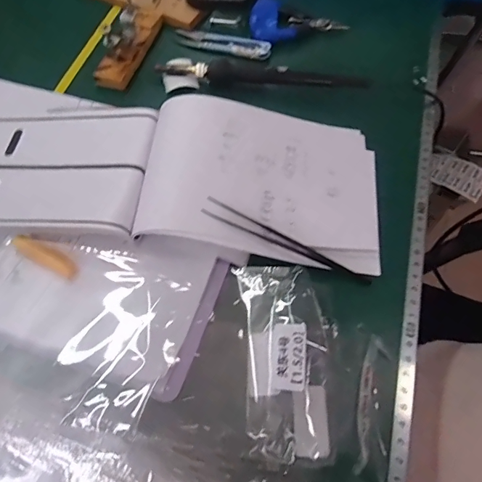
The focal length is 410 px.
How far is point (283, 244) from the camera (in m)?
0.295
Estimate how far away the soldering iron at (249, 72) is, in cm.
39.0
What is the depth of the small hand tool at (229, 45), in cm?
42.4
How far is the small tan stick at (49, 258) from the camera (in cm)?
30.6
